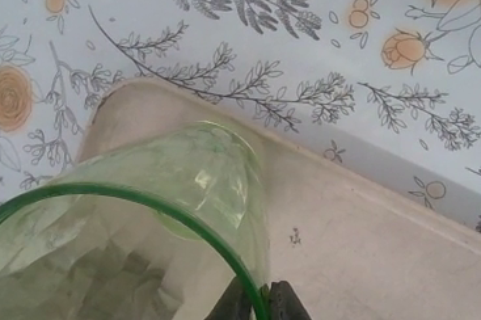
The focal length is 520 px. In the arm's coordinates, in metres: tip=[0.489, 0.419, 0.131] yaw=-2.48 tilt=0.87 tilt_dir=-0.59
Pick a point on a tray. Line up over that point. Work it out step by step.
Tray: at (437, 306)
Where the gripper would land: (343, 251)
Offset right in the picture ≈ 0.044 m
Offset up in the picture ≈ -0.024 m
Picture right, in the arm's axes = (cos(yaw), sin(yaw)) = (cos(-2.48), sin(-2.48)) = (-0.789, -0.614)
Picture up, in the arm's axes = (-sin(yaw), cos(yaw)) = (0.614, -0.789)
Move = offset right × picture right + offset up × picture up = 0.044 × (-0.789, -0.614) + (-0.024) × (0.614, -0.789) = (-0.049, -0.008) m
New position = tip + move = (0.489, 0.419) + (-0.049, -0.008) = (0.440, 0.411) m
Length of the move = √((-0.049)² + (-0.008)²) = 0.050 m
Already lined up (within 0.02 m)? 0.050 ≥ 0.02, so no
